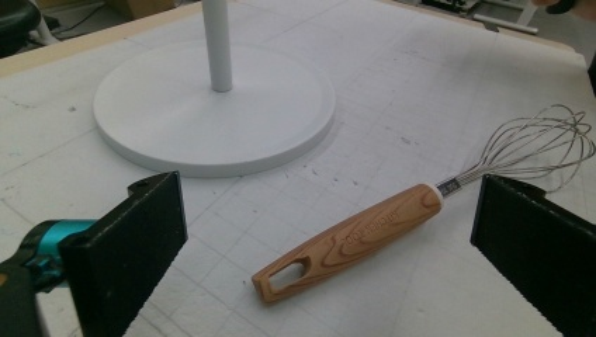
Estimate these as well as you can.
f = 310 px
Input: In pixel coordinates with the origin at the top-left and y increasing downward, which has the larger y value: the whisk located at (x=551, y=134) or the wooden handle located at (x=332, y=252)? Format: JSON
Output: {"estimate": "the wooden handle"}
Input: If the gripper were directly over the wooden handle but should be over the whisk, which way should it shift to correct the error, right or left? Format: JSON
Output: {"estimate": "right"}
Input: To make 'the wooden handle is ___ the camera than the whisk' false, which would you put in the blank, closer to or farther from? Format: JSON
Output: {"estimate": "farther from"}
Input: If this photo were mirrored horizontally, which would appear on the right, the wooden handle or the whisk? Format: JSON
Output: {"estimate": "the wooden handle"}
Input: With y measured upward from the image's bottom edge, is the y of the wooden handle less than the y of the whisk? Format: JSON
Output: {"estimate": "yes"}
